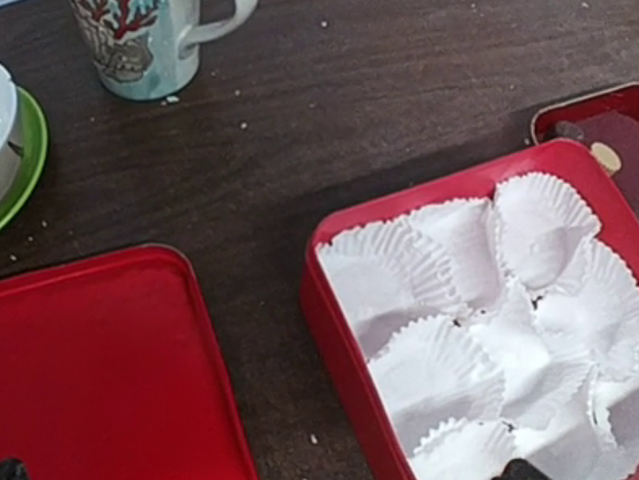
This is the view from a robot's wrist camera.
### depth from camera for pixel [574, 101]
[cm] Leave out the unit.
37.1

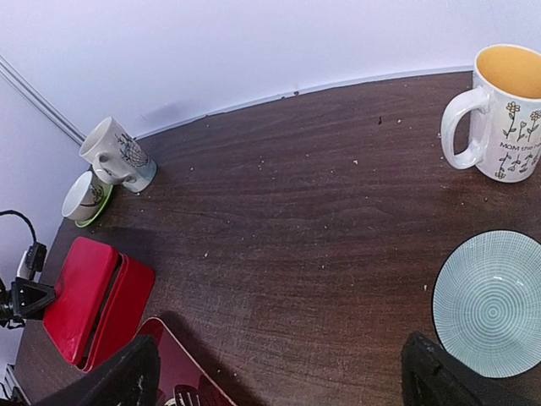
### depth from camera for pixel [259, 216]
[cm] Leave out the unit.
36.1

